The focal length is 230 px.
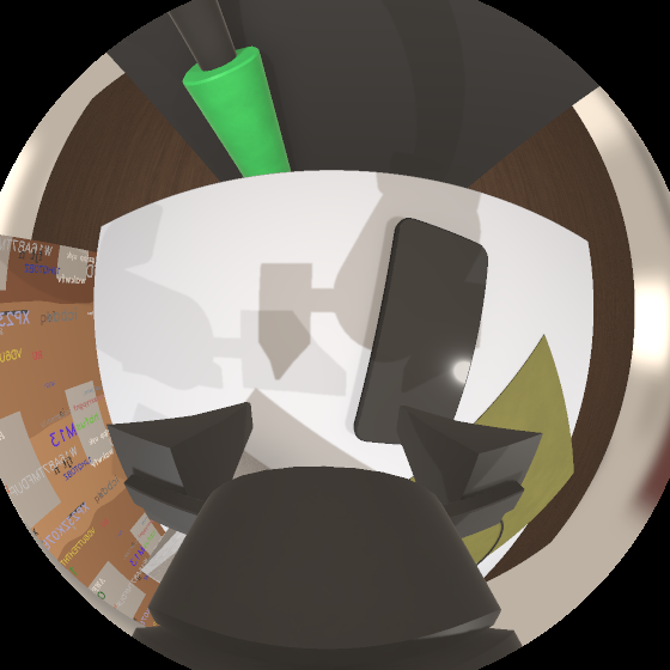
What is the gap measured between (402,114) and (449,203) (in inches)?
10.01

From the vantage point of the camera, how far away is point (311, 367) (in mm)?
142

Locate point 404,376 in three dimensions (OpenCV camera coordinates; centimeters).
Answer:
(4.4, 2.6, 13.6)

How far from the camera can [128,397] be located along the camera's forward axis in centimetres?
14.0

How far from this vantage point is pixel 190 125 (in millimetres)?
191

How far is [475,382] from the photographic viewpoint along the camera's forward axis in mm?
147

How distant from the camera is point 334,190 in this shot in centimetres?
13.0

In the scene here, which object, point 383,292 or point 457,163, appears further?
point 457,163

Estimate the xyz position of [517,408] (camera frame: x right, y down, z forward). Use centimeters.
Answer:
(16.5, 6.7, 15.1)

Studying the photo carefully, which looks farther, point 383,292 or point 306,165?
point 306,165

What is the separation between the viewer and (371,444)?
0.489ft

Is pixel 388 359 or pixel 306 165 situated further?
pixel 306 165

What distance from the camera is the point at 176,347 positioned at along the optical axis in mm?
137

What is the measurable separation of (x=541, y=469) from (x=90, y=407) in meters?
0.631

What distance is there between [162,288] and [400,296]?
0.169 m

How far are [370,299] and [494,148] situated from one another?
43.0 cm

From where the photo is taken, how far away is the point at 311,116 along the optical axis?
0.232m
